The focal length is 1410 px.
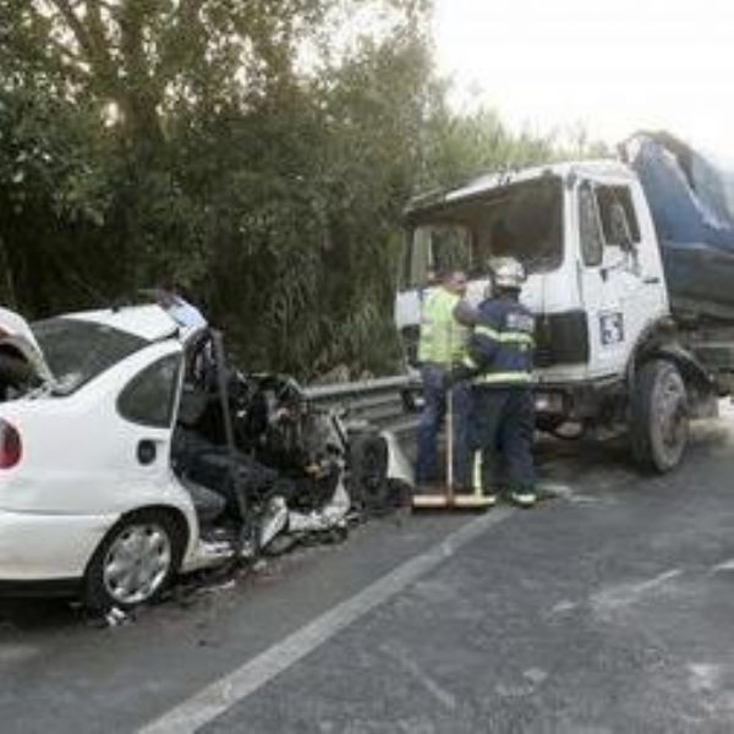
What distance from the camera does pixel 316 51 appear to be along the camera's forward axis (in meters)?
12.5

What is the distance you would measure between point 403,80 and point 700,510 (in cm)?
542

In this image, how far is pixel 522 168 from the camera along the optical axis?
10523 mm

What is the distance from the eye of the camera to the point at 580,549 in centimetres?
811

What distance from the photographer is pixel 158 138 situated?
40.4 ft

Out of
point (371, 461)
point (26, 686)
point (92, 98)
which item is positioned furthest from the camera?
point (92, 98)

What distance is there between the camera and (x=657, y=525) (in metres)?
8.72

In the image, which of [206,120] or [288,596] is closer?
[288,596]

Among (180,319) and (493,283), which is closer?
(180,319)

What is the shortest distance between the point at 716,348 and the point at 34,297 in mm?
6167

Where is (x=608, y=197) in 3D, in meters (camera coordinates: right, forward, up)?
(1.76, 10.23, 1.23)

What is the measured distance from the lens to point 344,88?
1257 cm

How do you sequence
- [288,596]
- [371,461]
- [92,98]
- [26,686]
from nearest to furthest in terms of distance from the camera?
[26,686], [288,596], [371,461], [92,98]

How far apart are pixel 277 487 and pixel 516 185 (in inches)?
137

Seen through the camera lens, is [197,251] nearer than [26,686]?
No

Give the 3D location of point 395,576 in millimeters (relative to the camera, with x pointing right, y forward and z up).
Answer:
(153, 7496, -1119)

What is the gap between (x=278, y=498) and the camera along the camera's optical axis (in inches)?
312

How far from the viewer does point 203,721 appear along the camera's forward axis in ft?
17.2

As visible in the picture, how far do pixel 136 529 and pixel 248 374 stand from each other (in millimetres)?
2344

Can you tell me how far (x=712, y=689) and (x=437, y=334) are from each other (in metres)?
4.94

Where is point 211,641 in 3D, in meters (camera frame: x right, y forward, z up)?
(-0.70, 6.29, -1.23)

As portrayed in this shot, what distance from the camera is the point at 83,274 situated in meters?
13.1

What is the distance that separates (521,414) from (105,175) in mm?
4021
